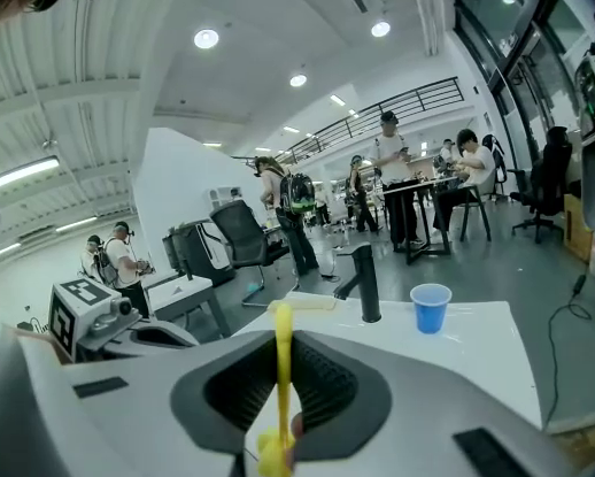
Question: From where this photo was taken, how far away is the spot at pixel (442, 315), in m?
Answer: 0.246

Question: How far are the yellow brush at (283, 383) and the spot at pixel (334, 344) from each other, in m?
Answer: 0.046

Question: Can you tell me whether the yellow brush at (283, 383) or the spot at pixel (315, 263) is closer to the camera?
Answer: yellow brush at (283, 383)

